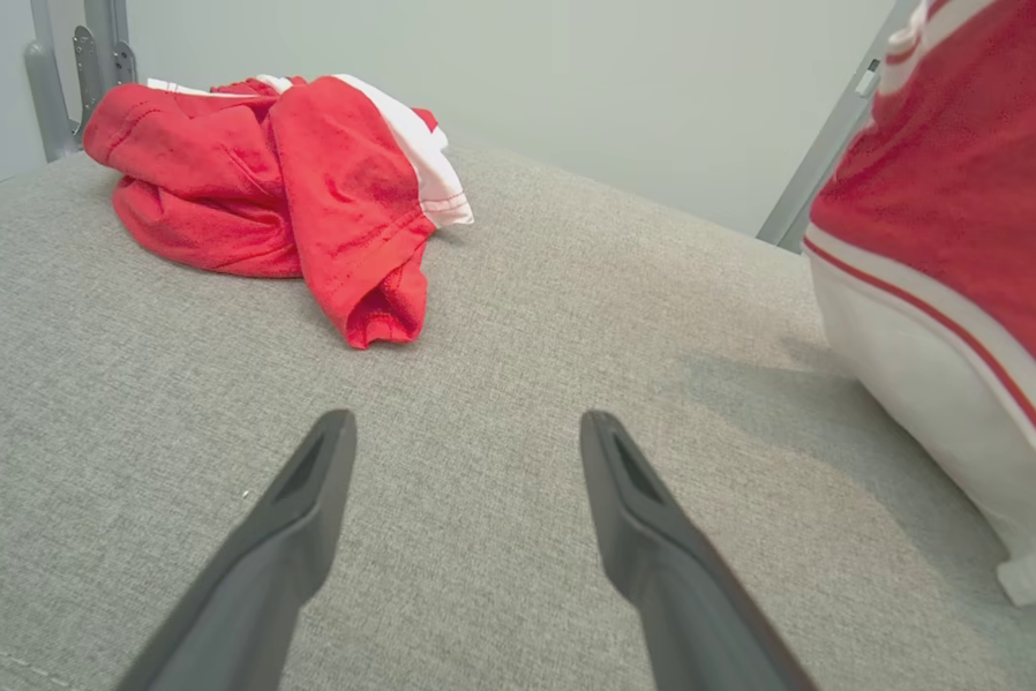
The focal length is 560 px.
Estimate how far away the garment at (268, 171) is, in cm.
25.0
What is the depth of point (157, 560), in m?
0.169
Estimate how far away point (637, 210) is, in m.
0.422
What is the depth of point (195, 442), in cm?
19.3
